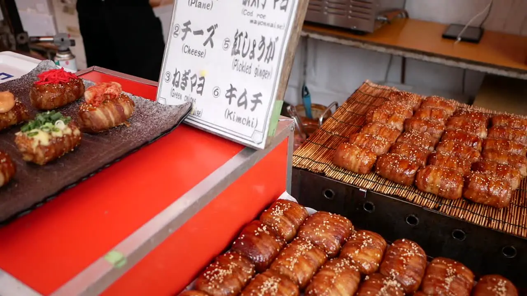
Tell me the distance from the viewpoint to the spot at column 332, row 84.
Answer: 2.04 m
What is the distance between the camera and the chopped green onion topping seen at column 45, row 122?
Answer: 0.75 m
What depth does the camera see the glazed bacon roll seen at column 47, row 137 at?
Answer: 0.71 m
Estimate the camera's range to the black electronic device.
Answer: 1.57 m
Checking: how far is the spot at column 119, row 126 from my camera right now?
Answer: 0.80 m
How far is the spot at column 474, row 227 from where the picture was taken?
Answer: 0.93 m
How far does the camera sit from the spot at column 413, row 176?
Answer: 1.03 m
